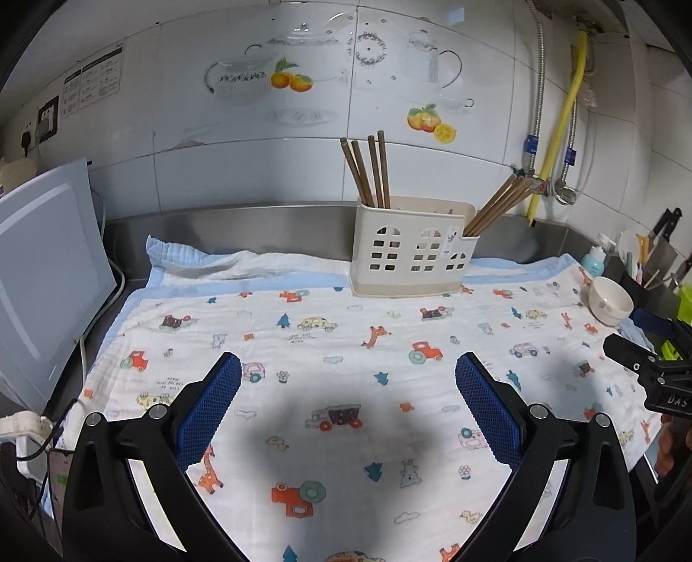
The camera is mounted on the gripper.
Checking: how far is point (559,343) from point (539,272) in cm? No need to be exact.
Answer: 25 cm.
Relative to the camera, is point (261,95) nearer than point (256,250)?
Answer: Yes.
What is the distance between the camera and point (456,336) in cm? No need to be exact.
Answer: 34 cm.
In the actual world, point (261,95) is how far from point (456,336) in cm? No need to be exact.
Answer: 45 cm.
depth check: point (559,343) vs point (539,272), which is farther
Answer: Point (539,272).
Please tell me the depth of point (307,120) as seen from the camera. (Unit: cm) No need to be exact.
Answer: 36 cm.
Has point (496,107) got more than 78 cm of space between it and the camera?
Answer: No.
